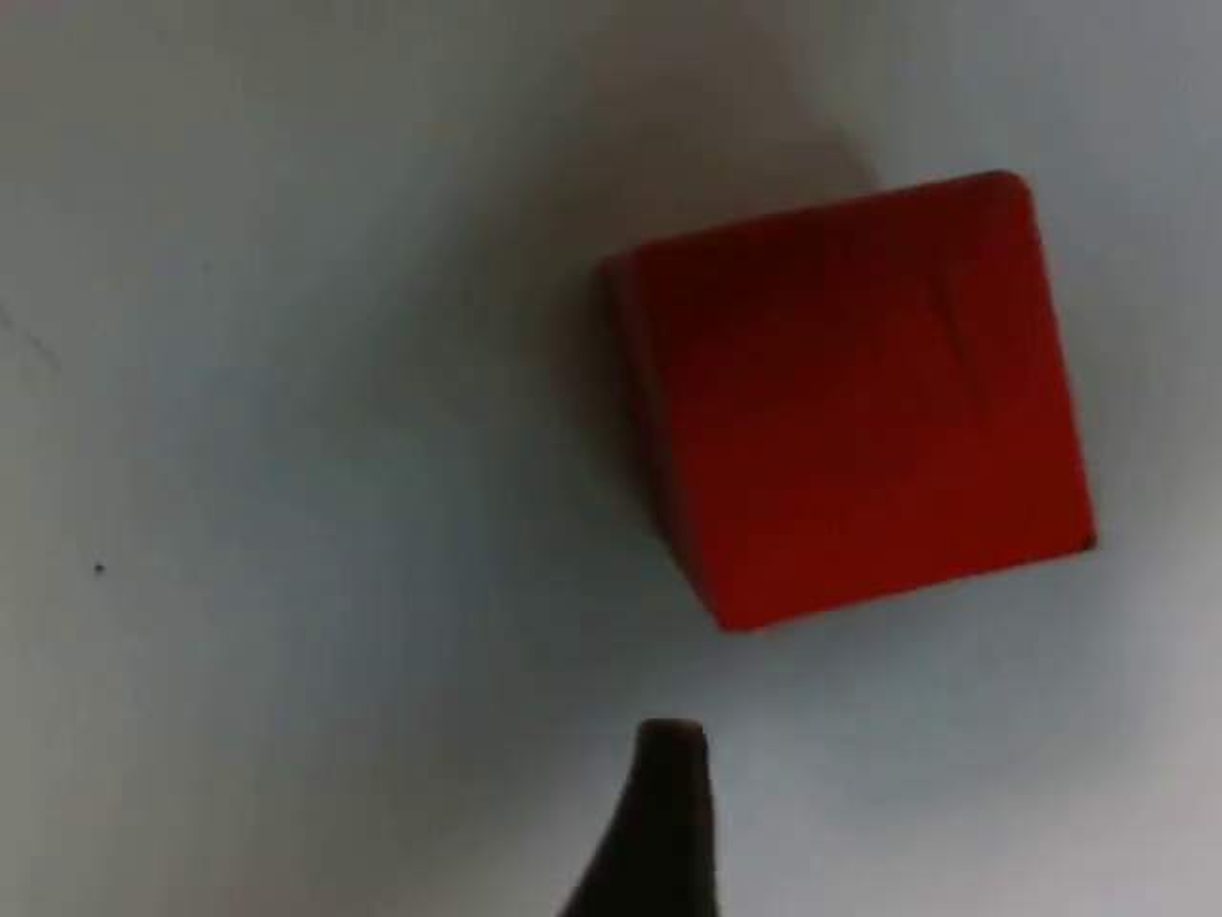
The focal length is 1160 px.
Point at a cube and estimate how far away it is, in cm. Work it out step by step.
Location: (850, 390)
Edge pixels: (811, 209), (897, 593)
Span in the image = √((897 − 811)² + (593 − 209)²) = 394 px
True span ≈ 4.8 cm
Depth = focal length × true span / span in the image = 1160 × 4.8 / 394 = 14.1 cm
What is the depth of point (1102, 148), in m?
0.194
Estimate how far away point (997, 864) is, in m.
0.206
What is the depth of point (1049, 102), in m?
0.192
